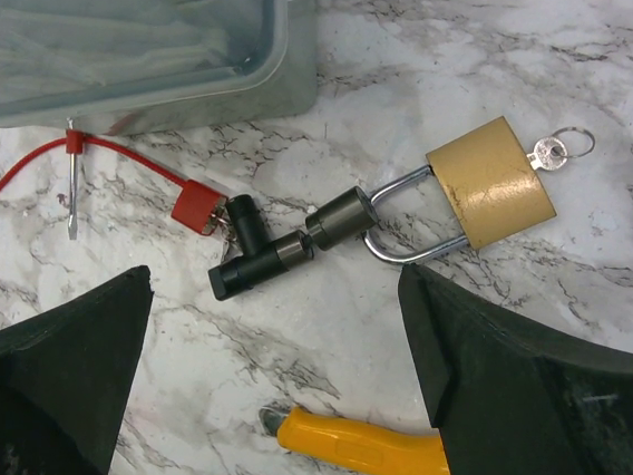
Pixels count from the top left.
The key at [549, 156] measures 2.0 cm across.
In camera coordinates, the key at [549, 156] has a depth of 26.0 cm.
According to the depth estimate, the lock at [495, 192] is 25.7 cm from the camera.
